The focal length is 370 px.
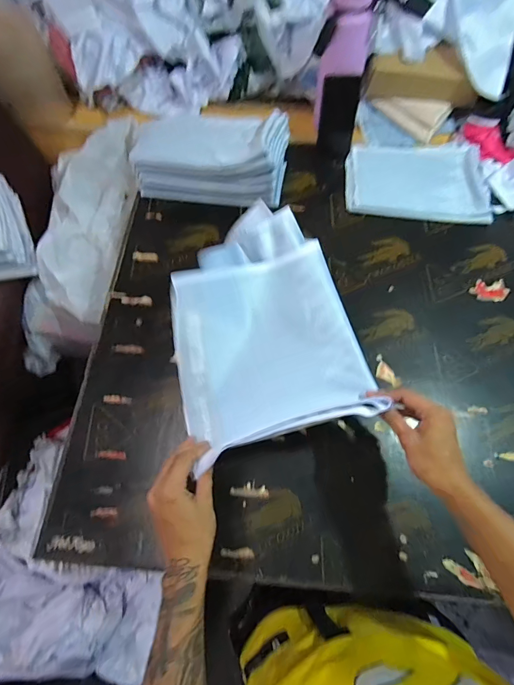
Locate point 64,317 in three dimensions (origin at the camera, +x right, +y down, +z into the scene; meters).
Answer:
(-0.458, -0.060, 0.887)

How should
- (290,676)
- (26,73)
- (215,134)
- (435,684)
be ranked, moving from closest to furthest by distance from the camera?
(435,684) → (290,676) → (215,134) → (26,73)

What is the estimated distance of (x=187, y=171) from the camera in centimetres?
72.3

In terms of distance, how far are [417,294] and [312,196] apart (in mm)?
311

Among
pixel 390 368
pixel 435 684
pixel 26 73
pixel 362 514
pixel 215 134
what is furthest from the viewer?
pixel 26 73

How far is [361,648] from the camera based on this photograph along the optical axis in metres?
0.367

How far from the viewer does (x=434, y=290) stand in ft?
2.337

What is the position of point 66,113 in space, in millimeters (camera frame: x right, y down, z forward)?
(-459, -552, 903)

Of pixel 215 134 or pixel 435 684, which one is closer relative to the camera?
pixel 435 684

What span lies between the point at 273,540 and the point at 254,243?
464mm

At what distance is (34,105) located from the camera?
0.868 meters

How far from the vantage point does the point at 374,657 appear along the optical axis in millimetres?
348

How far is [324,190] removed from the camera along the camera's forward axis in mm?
808

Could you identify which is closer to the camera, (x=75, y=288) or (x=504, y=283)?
(x=504, y=283)

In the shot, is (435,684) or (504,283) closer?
(435,684)

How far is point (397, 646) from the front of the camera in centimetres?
37.1

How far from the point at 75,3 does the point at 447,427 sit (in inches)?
41.32

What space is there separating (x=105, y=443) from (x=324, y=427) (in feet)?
1.201

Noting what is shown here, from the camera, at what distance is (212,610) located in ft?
2.417

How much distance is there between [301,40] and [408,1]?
220 mm

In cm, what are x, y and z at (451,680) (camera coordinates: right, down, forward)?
(17.1, 29.7, 31.1)

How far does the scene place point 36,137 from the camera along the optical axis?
0.902 metres

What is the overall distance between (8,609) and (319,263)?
105.0 cm
